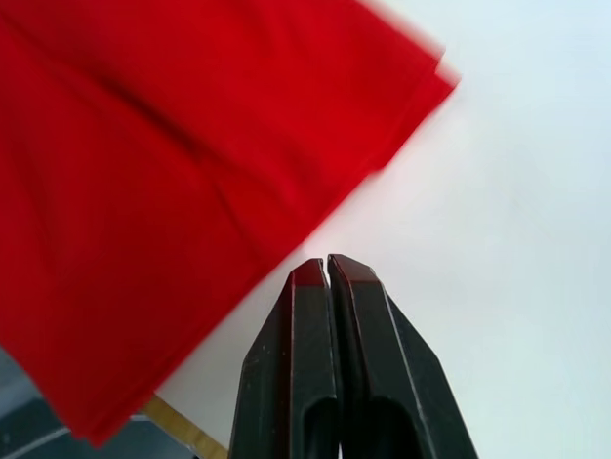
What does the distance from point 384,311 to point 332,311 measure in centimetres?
1.0

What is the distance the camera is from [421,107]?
114 mm

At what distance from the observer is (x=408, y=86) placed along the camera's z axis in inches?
4.50

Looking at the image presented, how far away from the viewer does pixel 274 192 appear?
0.11 meters

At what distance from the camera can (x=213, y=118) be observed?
116 mm

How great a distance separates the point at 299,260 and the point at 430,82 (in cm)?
6.7

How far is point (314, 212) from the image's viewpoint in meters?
0.11

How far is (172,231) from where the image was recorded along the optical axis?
0.362 feet

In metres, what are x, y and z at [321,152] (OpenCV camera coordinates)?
(0.005, -0.022, 0.111)

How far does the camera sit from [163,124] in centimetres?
11.7

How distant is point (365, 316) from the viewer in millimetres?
66

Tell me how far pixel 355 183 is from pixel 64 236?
0.09 metres

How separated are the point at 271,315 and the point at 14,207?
9.6 cm

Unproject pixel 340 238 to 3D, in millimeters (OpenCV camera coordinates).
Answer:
(11, 3, 118)

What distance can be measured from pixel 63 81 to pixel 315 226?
0.312 ft

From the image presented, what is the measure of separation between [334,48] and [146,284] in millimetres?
91

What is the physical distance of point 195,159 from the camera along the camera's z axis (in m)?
0.12

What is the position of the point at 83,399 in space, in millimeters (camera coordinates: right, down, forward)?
(-60, 46, 103)
